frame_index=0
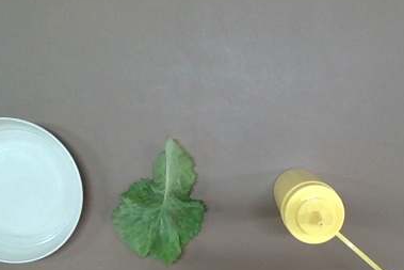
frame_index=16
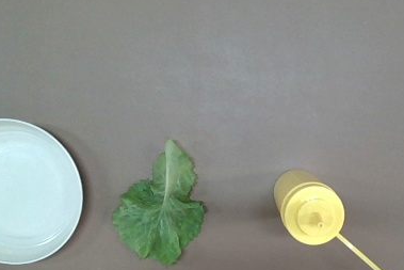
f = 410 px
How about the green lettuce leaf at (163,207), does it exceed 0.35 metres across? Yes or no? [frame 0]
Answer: no
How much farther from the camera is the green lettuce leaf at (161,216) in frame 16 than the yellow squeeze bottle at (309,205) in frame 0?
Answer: 0.151 metres
